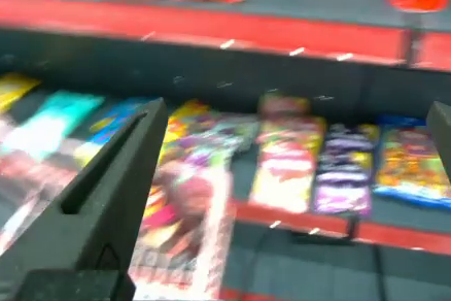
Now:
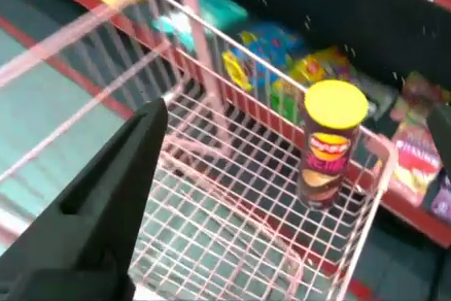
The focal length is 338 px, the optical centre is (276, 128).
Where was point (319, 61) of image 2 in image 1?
[180, 118]
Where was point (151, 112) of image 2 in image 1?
on the gripper
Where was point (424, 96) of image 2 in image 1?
[282, 110]
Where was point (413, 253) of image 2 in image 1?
[352, 252]
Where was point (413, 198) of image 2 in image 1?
[297, 207]
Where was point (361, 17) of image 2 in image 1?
[200, 65]
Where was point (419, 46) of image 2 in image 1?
[258, 71]
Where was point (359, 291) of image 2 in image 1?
out of view
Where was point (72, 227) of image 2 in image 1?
on the gripper
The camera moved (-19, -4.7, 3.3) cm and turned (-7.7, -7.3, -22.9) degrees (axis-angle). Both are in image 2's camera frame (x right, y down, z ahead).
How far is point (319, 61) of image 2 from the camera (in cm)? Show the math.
In image 1: (180, 118)
Lens distortion: small
With the camera's turn undone = (180, 118) rotated by (7.7, 7.3, 22.9) degrees = (243, 46)
Parallax in x = 243 - 319 = -76 px
Pixels from centre = 243 - 276 = -33 px
Depth = (focal length * move right - pixels from centre * move ahead) / parallax = (338 * (-19) - (-33) * 3.3) / (-76) = (-6422 - (-108.9)) / (-76) = -6313.1 / (-76) = 83.1 cm
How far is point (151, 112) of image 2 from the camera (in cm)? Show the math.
In image 1: it moves with the camera, so can't triangulate
Estimated depth ≈ 12.1 cm
